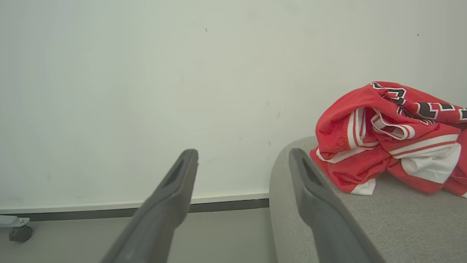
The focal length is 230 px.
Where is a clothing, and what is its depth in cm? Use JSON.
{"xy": [401, 138], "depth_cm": 28.6}
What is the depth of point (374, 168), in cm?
32.8
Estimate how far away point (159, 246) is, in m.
0.07
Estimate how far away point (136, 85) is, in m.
0.63
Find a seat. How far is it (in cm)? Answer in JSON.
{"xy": [444, 244], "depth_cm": 24.8}
